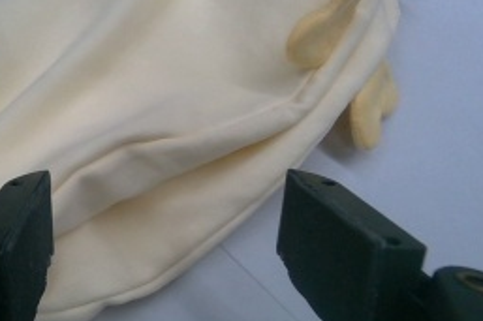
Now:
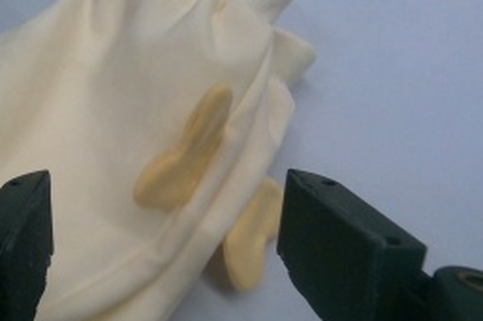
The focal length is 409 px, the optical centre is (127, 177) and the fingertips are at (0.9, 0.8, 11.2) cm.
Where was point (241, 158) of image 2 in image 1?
[366, 36]
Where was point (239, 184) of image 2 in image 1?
[366, 56]
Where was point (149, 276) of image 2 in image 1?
[294, 119]
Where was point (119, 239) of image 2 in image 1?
[259, 95]
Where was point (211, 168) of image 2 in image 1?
[343, 39]
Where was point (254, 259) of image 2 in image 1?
[375, 123]
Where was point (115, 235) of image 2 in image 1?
[255, 93]
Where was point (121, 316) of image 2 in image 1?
[265, 152]
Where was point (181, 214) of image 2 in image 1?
[317, 74]
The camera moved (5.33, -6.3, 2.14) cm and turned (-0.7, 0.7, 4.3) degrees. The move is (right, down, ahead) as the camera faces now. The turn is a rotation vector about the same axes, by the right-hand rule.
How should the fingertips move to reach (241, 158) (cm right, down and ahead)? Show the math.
Match in image 1: (366, 36)
Lens distortion: small
Corrected for the turn = (366, 36) rotated by (0.7, -0.7, -4.3) degrees = (349, 14)
Shift in y = 14 - 158 = -144 px
Pixels from centre = 14 - 177 = -163 px
Depth = (focal length * move down - pixels from centre * move ahead) / shift = (409 * (-6.3) - (-163) * 2.14) / (-144) = (-2576.7 - (-348.82)) / (-144) = -2227.88 / (-144) = 15.5 cm
Right of the camera = (x - centre x) * depth / focal length = (241 - 127) * 15.5 / 409 = 4.3 cm
Down from the camera = (y - centre y) * depth / focal length = (158 - 177) * 15.5 / 409 = -0.7 cm
From the fingertips = (right, down, depth) - fingertips = (4.3, -0.7, 15.5) - (0.9, 0.8, 11.2) = (3.4, -1.5, 4.3) cm
Between the fingers? no
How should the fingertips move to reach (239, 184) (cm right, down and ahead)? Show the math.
Match in image 1: (366, 56)
Lens distortion: small
Corrected for the turn = (366, 56) rotated by (0.7, -0.7, -4.3) degrees = (350, 34)
Shift in y = 34 - 184 = -150 px
Pixels from centre = 34 - 177 = -143 px
Depth = (focal length * move down - pixels from centre * move ahead) / shift = (409 * (-6.3) - (-143) * 2.14) / (-150) = (-2576.7 - (-306.02)) / (-150) = -2270.68 / (-150) = 15.1 cm
Right of the camera = (x - centre x) * depth / focal length = (239 - 127) * 15.1 / 409 = 4.1 cm
Down from the camera = (y - centre y) * depth / focal length = (184 - 177) * 15.1 / 409 = 0.3 cm
From the fingertips = (right, down, depth) - fingertips = (4.1, 0.3, 15.1) - (0.9, 0.8, 11.2) = (3.2, -0.5, 3.9) cm
Between the fingers? no
